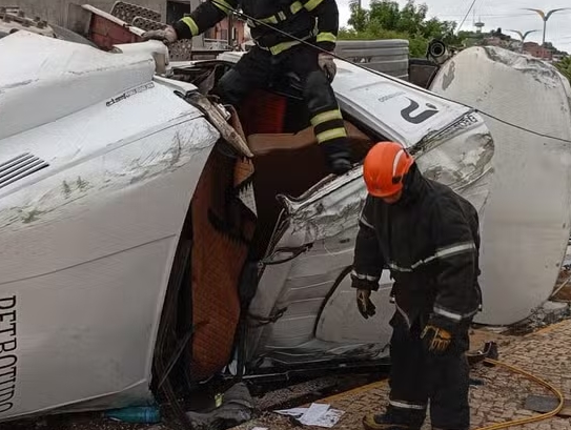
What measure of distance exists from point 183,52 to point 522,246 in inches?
106

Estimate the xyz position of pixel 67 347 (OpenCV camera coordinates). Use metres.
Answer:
(-0.92, 0.56, 3.66)

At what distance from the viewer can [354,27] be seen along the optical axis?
106ft

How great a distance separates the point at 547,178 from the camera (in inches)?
215

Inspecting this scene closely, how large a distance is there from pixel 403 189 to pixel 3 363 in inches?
72.1

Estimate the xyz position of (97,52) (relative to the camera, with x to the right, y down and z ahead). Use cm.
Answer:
(-90, -78, 410)

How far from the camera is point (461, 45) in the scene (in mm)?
6354

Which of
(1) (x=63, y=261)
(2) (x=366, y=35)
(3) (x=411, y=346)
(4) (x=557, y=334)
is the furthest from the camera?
(2) (x=366, y=35)

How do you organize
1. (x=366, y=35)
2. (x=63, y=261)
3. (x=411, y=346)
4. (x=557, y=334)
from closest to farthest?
(x=63, y=261) → (x=411, y=346) → (x=557, y=334) → (x=366, y=35)

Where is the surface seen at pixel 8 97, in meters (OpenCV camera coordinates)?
(-1.19, -0.51, 3.70)

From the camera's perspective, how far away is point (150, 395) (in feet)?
13.7

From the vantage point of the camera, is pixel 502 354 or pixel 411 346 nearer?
pixel 411 346

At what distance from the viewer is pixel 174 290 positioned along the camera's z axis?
13.1 feet

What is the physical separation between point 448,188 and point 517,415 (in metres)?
1.40

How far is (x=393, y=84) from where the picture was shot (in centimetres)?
510

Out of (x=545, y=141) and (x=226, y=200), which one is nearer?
(x=226, y=200)

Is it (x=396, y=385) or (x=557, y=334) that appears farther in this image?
(x=557, y=334)

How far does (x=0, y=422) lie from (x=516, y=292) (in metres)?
3.20

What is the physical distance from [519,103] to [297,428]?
263 centimetres

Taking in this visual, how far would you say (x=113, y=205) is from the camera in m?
3.57

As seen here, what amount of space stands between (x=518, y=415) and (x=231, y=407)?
1518 mm

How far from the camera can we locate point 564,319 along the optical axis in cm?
671

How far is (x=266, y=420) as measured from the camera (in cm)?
438
